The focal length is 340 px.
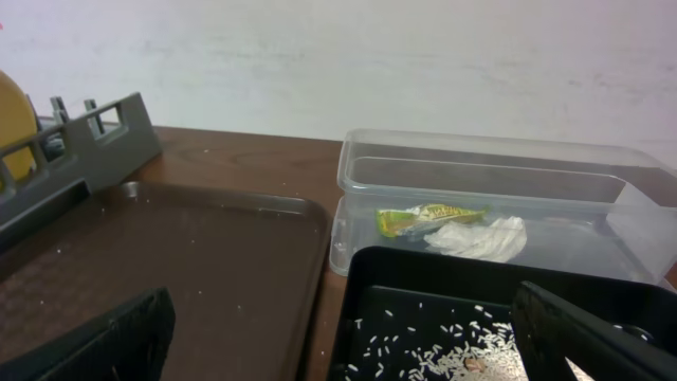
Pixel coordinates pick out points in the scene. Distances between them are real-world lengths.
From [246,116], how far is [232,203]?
0.249 m

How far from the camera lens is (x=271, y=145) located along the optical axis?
1.954 ft

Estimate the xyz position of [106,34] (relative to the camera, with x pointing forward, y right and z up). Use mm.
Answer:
(582, -392, 264)

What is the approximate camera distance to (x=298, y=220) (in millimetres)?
406

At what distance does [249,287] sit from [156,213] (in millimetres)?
176

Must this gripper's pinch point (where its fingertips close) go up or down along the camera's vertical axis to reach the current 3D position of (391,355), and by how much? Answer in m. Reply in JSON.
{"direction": "down", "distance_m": 0.093}

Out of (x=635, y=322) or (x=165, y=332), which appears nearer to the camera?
(x=165, y=332)

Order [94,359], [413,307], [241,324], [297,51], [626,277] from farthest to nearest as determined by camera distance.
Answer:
[297,51]
[626,277]
[413,307]
[241,324]
[94,359]

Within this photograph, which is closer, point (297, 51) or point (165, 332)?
point (165, 332)

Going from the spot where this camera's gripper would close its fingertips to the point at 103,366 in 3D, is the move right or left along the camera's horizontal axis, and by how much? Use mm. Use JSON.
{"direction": "left", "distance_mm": 48}

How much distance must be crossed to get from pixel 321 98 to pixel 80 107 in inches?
18.64

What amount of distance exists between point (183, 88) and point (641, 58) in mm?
727

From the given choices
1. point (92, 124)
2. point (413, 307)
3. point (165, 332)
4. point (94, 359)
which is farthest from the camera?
point (92, 124)

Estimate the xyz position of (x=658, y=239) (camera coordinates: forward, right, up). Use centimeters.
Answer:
(30.1, 28.6, -4.5)

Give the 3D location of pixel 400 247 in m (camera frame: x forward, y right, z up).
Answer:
(0.332, 0.063, -0.056)

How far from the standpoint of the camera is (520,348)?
9.0 cm

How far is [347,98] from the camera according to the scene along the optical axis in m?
0.583

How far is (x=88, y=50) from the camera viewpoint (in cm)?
60.1

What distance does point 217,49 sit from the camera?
570 millimetres

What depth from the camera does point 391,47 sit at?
0.533 metres

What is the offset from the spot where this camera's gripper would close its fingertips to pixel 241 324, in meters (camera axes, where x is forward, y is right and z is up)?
(0.187, -0.077, -0.077)

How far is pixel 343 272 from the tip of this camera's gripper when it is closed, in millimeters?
242

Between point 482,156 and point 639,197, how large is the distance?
0.517 feet

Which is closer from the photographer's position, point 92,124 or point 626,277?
point 626,277

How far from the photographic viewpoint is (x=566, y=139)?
56.7 cm

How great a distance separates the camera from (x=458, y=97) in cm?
55.8

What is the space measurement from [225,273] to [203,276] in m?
0.021
